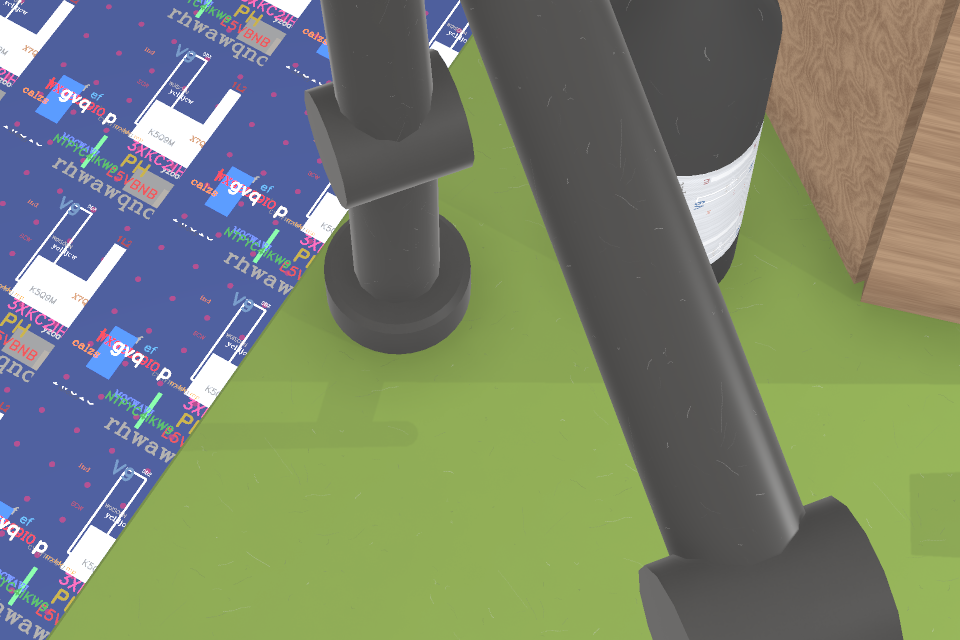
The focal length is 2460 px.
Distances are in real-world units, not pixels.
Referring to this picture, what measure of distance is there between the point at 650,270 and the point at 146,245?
4.396ft

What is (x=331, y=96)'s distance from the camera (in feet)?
3.944

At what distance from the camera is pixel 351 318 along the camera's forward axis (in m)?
1.354

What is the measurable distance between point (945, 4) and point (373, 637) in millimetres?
451

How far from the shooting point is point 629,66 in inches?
32.26

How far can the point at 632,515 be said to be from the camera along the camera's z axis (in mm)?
1339

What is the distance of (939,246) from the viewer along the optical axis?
1.312 metres

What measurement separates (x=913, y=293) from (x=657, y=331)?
59.8 centimetres

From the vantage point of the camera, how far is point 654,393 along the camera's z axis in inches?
31.44

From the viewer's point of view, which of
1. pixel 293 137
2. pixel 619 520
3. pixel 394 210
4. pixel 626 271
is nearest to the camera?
pixel 626 271

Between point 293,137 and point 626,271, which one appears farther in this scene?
point 293,137

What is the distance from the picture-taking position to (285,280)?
2.082m

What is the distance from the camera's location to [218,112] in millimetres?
2151

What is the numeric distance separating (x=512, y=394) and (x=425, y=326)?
64 millimetres

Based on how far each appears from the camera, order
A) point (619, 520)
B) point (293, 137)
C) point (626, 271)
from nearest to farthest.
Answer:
1. point (626, 271)
2. point (619, 520)
3. point (293, 137)

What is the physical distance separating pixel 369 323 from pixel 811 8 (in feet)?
0.964

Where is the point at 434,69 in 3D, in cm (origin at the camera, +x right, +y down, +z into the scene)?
(-2.2, -12.3, 120.6)

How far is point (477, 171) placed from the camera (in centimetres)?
142.9

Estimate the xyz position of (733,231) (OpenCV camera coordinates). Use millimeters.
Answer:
(139, -49, 1347)

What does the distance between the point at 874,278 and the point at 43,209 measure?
957 millimetres

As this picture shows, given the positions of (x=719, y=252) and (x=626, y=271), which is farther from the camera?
(x=719, y=252)

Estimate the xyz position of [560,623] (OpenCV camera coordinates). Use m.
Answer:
(0.043, 0.162, 1.312)
